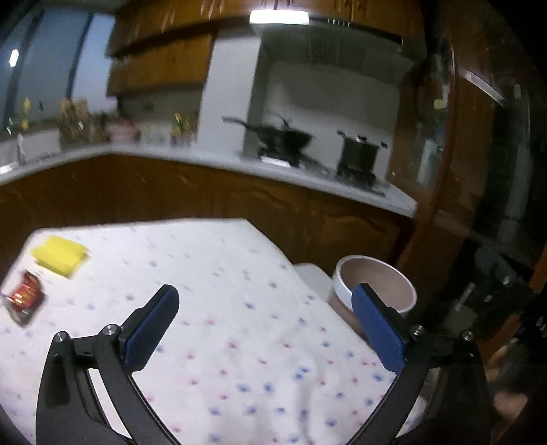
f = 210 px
how far away is the pot at pixel 359,156 from the camera in this shot
If something is missing from the image, reply NOT_FOUND.
=> The camera is 38.7 inches from the pot at pixel 359,156.
Point to the kitchen counter, then give the depth in inches. If something is missing from the image, reply NOT_FOUND.
=> 205,161, 38.0 inches
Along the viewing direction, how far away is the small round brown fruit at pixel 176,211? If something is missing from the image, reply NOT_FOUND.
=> NOT_FOUND
